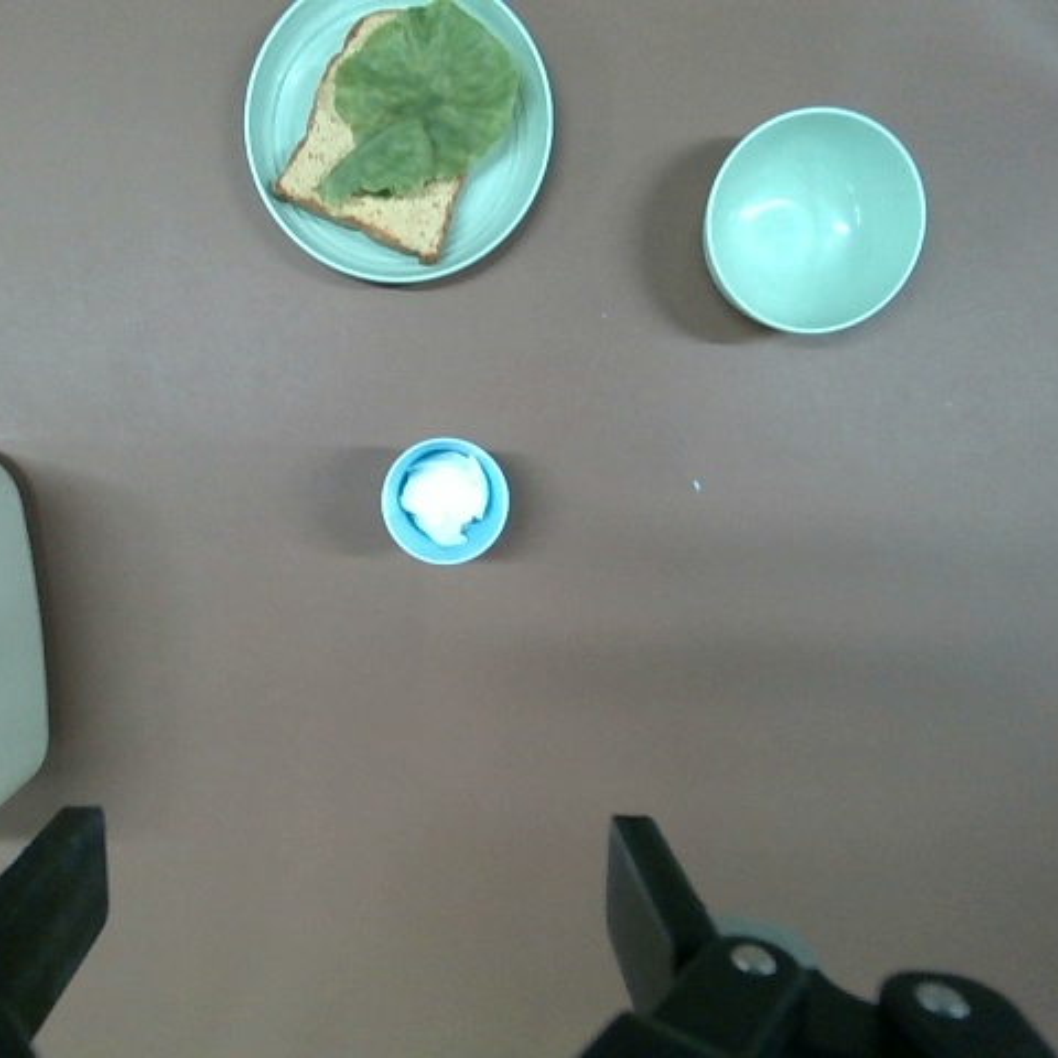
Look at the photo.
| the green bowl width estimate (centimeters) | 13.4 |
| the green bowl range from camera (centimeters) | 56.6 |
